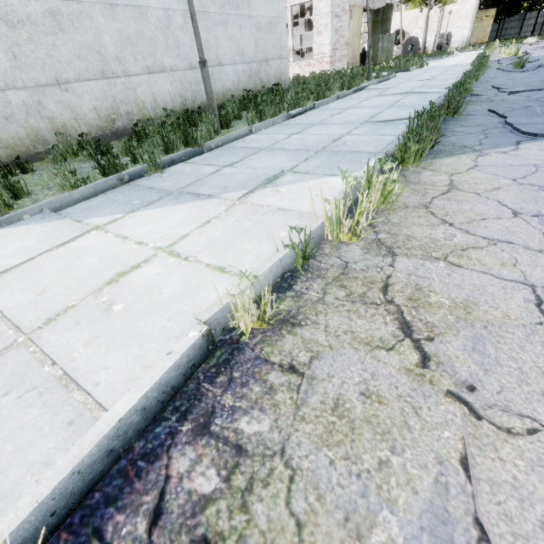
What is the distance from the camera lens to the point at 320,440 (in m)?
0.93

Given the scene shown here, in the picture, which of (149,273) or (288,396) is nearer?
(288,396)

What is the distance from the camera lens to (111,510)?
0.88 m

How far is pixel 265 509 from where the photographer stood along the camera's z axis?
2.62 feet

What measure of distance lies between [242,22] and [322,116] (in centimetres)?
612

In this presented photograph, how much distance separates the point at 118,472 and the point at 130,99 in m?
8.60

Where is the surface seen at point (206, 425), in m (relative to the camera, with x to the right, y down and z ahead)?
(-0.25, 0.60, 1.06)

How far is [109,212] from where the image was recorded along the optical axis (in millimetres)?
3012

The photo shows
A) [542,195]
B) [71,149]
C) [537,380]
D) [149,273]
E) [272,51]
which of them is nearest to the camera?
[537,380]

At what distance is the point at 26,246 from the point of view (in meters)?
2.48

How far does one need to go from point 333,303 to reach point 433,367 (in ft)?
1.81

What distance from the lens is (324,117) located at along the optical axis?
6.33 meters

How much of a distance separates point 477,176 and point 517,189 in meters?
0.41

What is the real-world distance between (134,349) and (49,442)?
46cm

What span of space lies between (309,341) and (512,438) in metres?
0.78

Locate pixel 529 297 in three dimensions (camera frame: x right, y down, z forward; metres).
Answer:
(1.33, 0.13, 1.40)

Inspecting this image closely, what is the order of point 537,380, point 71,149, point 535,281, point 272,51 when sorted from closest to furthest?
point 537,380
point 535,281
point 71,149
point 272,51

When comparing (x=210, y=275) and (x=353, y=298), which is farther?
(x=210, y=275)

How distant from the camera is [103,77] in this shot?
645cm

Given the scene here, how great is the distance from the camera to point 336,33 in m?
19.2

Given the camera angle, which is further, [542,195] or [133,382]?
[542,195]

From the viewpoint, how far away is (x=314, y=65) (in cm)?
2012

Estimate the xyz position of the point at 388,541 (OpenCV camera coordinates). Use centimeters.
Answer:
(32, 75, 76)
